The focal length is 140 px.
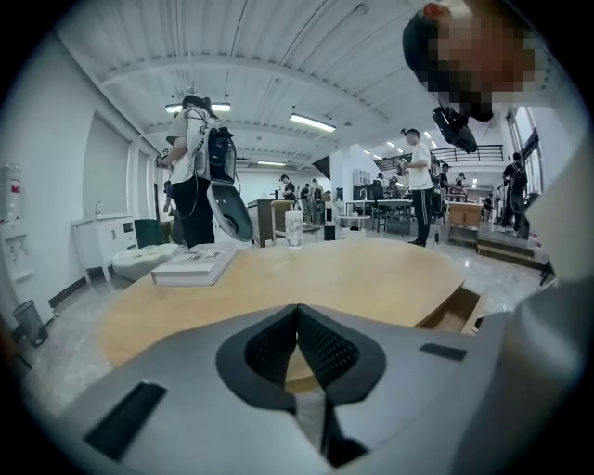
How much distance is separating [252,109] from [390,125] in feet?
10.619

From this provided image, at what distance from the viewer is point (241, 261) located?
0.420 m

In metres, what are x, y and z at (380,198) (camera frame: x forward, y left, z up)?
(3.605, -2.475, 1.118)

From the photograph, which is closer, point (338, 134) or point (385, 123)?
point (385, 123)

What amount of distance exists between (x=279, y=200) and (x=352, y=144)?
3.954 meters

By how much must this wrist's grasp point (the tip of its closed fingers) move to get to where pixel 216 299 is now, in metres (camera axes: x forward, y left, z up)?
(0.115, 0.152, -0.062)

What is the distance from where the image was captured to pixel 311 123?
99.88 inches

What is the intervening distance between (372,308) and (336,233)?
102.54 inches

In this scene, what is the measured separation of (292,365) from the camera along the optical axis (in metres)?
0.113

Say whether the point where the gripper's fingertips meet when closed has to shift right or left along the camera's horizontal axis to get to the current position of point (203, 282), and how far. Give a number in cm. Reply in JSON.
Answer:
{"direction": "left", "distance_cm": 20.5}

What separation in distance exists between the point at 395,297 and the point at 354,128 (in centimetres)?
431.8

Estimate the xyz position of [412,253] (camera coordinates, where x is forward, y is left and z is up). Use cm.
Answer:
(40.3, -40.8, -5.9)

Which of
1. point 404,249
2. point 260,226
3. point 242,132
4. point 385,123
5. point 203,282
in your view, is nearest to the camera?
point 203,282

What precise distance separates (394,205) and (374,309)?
324.3cm

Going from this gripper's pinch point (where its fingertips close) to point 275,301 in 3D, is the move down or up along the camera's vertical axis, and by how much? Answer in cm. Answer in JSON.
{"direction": "down", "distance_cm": 5.8}

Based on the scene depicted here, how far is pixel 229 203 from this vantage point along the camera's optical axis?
0.878 m

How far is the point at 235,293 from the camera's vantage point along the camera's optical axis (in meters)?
0.246

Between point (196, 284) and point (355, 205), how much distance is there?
4.168 meters

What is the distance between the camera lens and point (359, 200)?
3.409 m

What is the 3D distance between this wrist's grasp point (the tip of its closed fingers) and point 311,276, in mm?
207

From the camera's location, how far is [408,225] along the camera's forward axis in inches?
102.96

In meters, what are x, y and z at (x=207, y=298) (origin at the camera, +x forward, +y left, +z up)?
(0.225, 0.164, -0.115)

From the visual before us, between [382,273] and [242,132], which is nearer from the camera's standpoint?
[382,273]

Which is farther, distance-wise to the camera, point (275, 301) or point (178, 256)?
point (178, 256)

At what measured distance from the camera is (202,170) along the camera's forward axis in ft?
2.218

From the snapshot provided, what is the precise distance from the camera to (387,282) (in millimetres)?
258

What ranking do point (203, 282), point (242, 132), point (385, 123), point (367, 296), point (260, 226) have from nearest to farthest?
point (367, 296) → point (203, 282) → point (260, 226) → point (385, 123) → point (242, 132)
